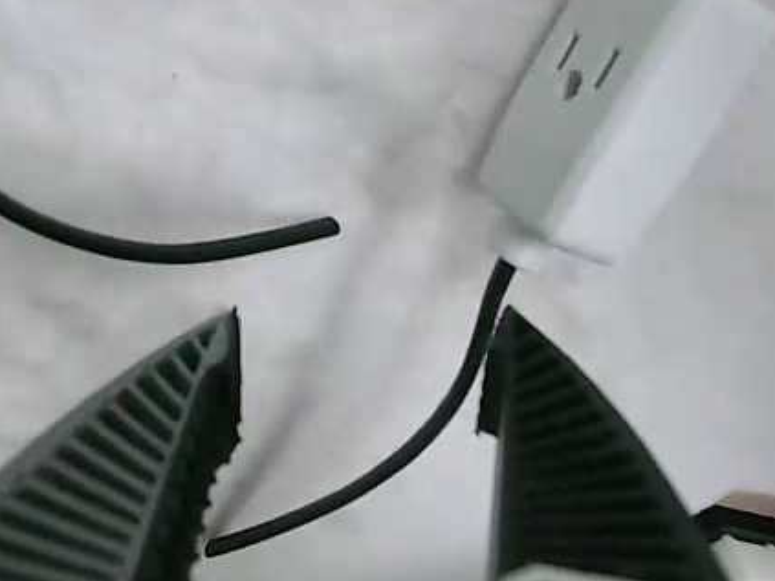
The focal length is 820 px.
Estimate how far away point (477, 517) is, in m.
0.226
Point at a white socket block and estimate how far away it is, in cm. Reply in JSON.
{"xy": [629, 105], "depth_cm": 13.9}
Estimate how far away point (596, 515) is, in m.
0.086
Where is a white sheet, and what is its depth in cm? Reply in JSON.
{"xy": [163, 22], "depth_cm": 15.2}
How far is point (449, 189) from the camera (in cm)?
17.4
